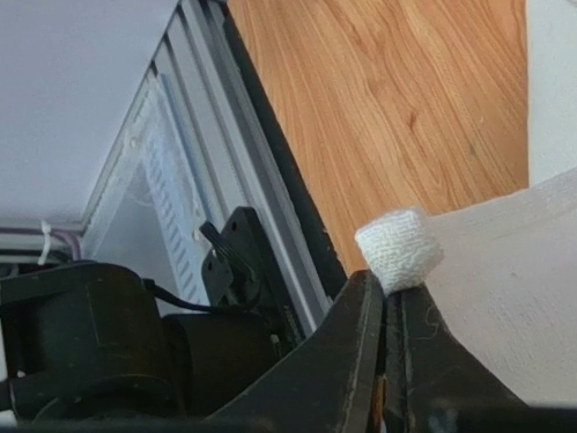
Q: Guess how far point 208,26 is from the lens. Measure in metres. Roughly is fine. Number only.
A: 0.59
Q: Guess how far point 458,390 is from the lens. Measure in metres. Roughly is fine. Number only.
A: 0.09
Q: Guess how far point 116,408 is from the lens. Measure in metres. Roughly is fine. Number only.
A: 0.35
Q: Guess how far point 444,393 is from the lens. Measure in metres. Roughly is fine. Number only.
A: 0.09
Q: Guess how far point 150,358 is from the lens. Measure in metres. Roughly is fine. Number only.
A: 0.36
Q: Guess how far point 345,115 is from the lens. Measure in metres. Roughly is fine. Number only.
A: 0.41
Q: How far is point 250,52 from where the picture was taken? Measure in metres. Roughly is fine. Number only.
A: 0.51
